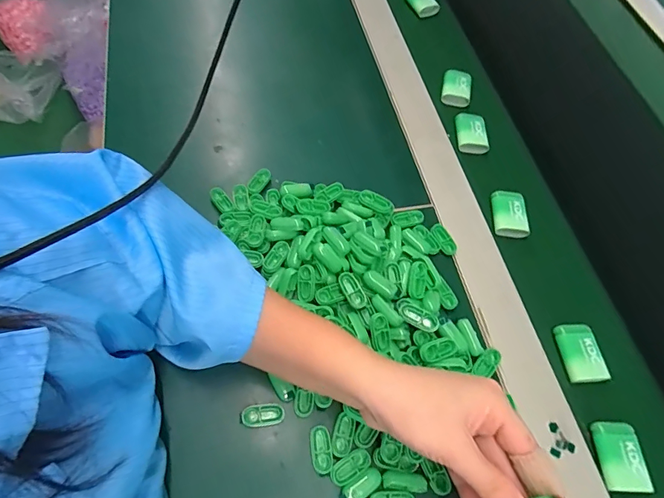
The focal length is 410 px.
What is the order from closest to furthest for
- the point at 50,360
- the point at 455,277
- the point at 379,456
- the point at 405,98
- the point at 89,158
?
the point at 50,360, the point at 89,158, the point at 379,456, the point at 455,277, the point at 405,98

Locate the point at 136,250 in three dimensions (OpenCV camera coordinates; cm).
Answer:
(-13.6, 0.1, 27.5)

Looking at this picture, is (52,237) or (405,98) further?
(405,98)

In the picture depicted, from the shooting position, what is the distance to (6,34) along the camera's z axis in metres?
1.373

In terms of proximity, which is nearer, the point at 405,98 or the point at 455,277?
the point at 455,277

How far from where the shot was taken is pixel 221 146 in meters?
0.464

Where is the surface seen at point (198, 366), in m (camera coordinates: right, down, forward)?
(-0.104, 0.092, 0.313)

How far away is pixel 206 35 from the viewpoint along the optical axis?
0.638m

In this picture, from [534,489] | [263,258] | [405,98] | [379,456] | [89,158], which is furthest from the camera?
[405,98]

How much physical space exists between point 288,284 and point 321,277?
3.1 centimetres

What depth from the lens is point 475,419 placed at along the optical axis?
25.9cm

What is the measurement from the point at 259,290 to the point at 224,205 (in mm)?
153

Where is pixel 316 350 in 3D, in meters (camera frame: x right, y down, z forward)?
(-0.011, 0.068, 0.278)

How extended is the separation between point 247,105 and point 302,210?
260 mm

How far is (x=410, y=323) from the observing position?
36.8cm

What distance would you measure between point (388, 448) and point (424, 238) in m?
0.202

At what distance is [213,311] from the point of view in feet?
0.939

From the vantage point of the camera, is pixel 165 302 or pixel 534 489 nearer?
pixel 534 489

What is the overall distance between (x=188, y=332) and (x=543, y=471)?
0.235 meters

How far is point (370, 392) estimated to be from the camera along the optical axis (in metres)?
0.266

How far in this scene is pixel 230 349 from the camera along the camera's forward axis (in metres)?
0.295

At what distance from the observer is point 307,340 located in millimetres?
282
